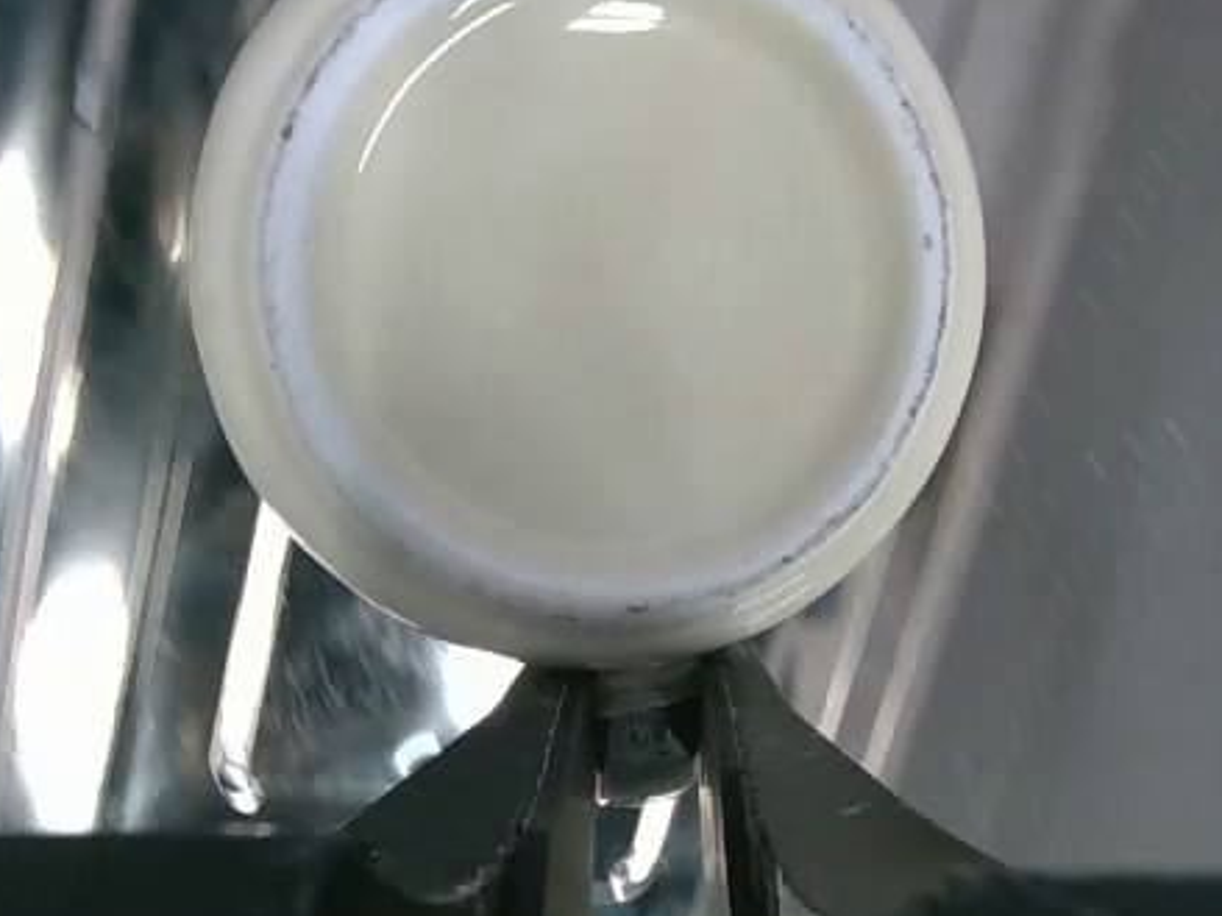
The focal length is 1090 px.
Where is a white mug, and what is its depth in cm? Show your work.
Location: (591, 249)
Edges: (193, 258), (981, 258)
Apparent span = 981 - 193 = 788 px
Actual span: about 8.1 cm
Distance from the camera = focal length * actual span / apparent span = 1090 * 8.1 / 788 = 11.2 cm
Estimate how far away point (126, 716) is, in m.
0.218
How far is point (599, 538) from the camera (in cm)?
11.5
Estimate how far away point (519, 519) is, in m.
0.113
